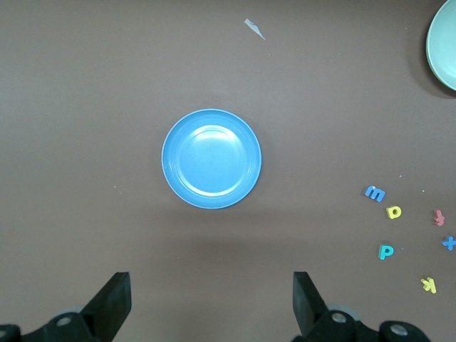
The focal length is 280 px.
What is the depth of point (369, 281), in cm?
58.6
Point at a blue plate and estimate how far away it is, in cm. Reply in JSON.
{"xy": [211, 158], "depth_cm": 56.3}
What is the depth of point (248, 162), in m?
0.558
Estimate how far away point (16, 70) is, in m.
0.567
